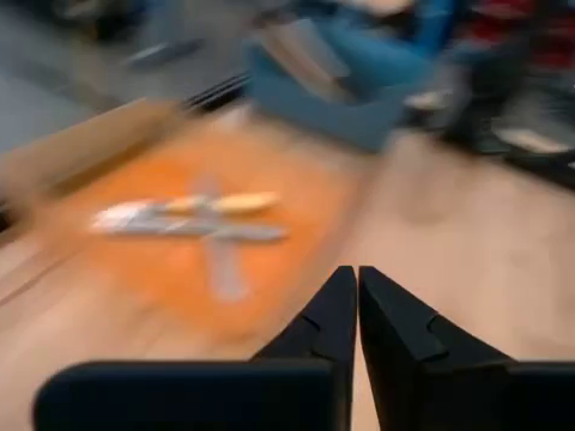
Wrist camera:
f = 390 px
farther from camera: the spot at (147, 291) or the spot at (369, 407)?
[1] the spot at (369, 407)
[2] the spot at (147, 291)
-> 2
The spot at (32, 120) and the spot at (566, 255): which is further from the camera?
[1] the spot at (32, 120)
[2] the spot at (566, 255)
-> 1
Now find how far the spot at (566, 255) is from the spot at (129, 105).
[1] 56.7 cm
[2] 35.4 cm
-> 1
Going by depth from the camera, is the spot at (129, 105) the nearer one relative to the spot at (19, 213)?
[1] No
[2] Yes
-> 1
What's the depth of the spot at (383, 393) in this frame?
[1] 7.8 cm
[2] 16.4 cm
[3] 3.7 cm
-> 1
